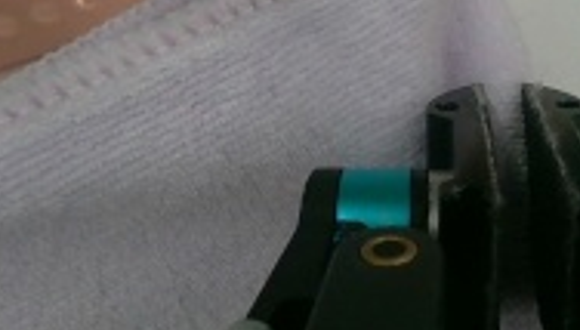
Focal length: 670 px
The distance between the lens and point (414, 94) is 12.3 cm.
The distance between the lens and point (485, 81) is 11.7 cm.
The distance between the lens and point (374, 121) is 12.3 cm.
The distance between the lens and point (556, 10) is 24.2 cm.
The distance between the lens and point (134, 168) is 11.9 cm.
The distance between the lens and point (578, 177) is 7.7 cm.
